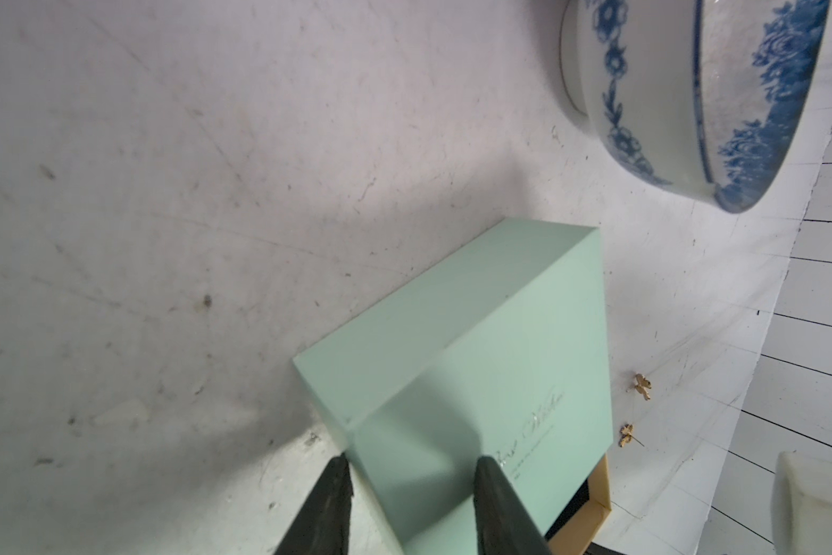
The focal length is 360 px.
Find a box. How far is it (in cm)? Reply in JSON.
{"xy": [469, 369], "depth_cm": 8.7}
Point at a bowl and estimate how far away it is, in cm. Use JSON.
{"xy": [692, 32], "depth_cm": 7.9}
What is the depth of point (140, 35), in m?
0.066
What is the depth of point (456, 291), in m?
0.101
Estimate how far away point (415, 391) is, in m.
0.079
